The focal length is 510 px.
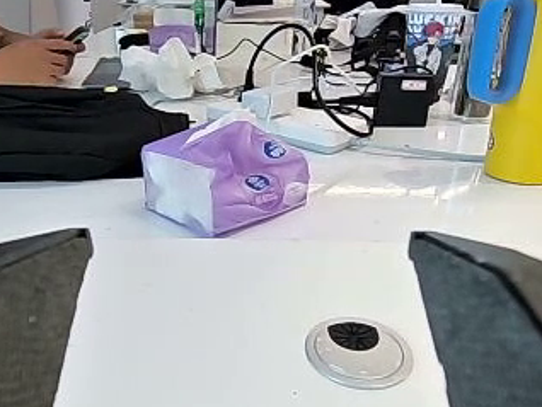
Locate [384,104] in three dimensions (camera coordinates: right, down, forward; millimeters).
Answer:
(161, -141, 746)

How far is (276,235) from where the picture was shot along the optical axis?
0.428 m

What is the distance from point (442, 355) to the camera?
0.088 m

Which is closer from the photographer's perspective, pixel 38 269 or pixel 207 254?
pixel 38 269

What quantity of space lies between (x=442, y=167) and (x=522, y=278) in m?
0.556

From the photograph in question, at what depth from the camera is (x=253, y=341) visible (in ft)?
0.975

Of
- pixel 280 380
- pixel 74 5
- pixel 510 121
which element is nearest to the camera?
pixel 280 380

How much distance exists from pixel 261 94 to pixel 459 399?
60.9 centimetres

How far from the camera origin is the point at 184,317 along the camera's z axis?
31.5 cm

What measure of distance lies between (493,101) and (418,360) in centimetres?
31.5

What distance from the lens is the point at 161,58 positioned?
833 mm

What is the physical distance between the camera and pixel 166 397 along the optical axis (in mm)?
254

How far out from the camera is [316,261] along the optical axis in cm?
38.9

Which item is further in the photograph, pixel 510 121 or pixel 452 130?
pixel 452 130

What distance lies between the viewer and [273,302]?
1.094 ft

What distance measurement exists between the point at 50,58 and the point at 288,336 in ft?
2.594

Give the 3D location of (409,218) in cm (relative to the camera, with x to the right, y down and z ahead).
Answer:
(12.4, 1.4, 46.8)

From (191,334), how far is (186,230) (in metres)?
0.144

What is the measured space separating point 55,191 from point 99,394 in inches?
11.59

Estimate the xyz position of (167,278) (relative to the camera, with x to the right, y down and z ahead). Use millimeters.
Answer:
(-72, 52, 354)

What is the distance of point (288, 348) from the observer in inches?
11.51

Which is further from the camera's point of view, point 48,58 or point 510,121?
point 48,58

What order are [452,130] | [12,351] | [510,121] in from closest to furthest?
[12,351] → [510,121] → [452,130]
